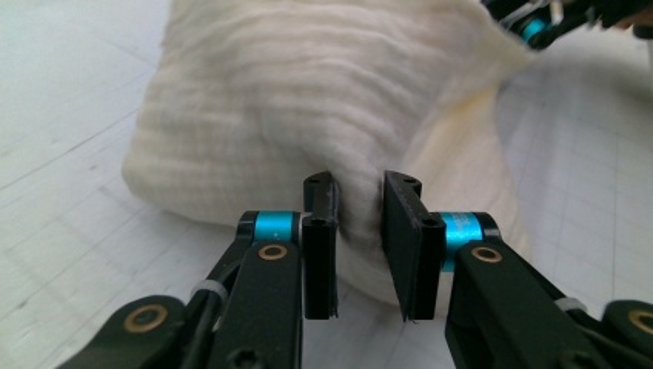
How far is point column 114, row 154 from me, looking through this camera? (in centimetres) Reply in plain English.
Point column 114, row 154 sits 16.7 centimetres from the camera.
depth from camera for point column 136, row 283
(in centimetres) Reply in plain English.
Looking through the camera, point column 136, row 283 is about 12.8 centimetres away.
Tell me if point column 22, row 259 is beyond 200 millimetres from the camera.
No
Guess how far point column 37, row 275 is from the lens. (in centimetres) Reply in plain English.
Point column 37, row 275 lies at roughly 12.6 centimetres from the camera.
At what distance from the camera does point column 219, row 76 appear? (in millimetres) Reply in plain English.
The camera is separated from point column 219, row 76 by 120 millimetres.
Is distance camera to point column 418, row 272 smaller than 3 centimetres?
No
